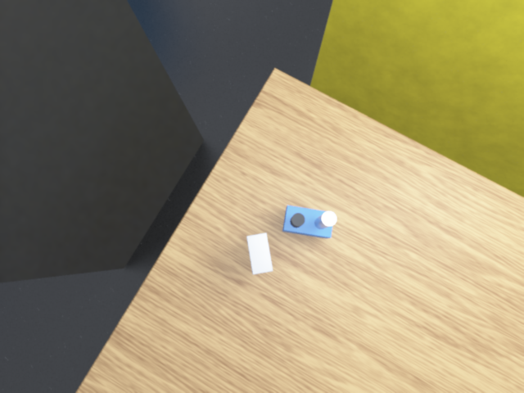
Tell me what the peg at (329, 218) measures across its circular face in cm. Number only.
2
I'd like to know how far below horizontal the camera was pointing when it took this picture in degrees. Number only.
80
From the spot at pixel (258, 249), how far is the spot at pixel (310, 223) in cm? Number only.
10
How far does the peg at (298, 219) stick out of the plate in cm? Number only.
3
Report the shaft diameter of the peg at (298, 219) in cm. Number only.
2
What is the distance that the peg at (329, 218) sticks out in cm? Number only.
6
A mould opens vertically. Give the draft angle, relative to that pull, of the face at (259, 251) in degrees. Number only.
90
